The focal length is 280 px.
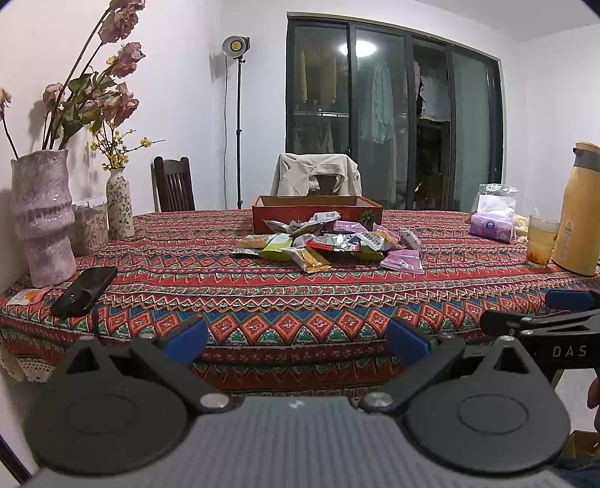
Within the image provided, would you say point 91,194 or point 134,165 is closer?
point 91,194

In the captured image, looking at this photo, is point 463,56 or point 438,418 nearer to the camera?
point 438,418

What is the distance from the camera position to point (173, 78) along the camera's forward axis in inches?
44.32

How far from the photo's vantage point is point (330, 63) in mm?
2105

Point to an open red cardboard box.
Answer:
(317, 212)

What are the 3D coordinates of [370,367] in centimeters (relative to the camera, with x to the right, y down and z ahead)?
(8.2, 13.3, 29.1)

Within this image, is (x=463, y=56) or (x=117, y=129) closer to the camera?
(x=117, y=129)

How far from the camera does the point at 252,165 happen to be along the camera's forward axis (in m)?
2.138

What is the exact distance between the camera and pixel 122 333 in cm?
27.4

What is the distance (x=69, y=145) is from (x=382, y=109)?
8.160 feet

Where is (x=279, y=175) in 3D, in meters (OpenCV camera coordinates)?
(-0.113, -0.453, 1.652)

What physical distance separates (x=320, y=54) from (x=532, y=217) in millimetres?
2351

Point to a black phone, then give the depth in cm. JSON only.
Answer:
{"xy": [84, 285], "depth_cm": 34.8}

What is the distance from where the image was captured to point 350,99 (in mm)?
2209

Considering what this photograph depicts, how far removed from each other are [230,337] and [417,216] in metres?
0.872

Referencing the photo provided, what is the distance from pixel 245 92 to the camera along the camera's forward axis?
1.952m

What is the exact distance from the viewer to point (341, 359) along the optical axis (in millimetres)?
290

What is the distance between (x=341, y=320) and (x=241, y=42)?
7.150ft

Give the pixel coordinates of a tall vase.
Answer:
(43, 218)

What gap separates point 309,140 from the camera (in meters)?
2.364
